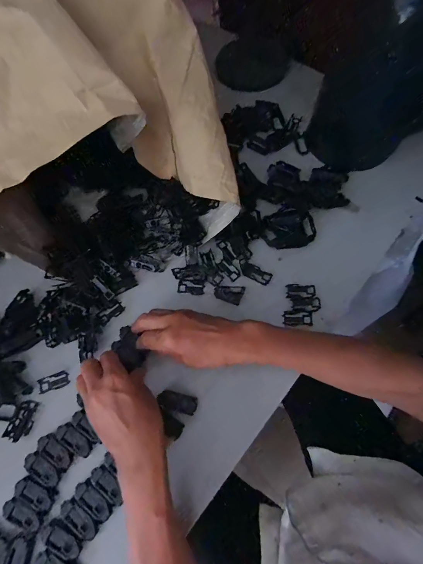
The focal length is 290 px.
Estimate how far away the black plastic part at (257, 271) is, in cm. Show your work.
Endpoints: (239, 261), (271, 279)
Real size ≈ 5.4 cm
Apparent size = sqrt((271 - 239)^2 + (279 - 261)^2) = 37 px
Depth = focal length * real size / apparent size = 290 * 5.4 / 37 = 42.3 cm
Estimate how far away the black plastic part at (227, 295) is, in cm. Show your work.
Endpoints: (213, 292), (244, 293)
Real size ≈ 4.3 cm
Apparent size = sqrt((244 - 213)^2 + (293 - 292)^2) = 31 px
Depth = focal length * real size / apparent size = 290 * 4.3 / 31 = 40.2 cm
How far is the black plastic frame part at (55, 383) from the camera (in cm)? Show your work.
Endpoints: (39, 388), (69, 377)
Real size ≈ 4.3 cm
Apparent size = sqrt((69 - 39)^2 + (388 - 377)^2) = 32 px
Depth = focal length * real size / apparent size = 290 * 4.3 / 32 = 39.0 cm
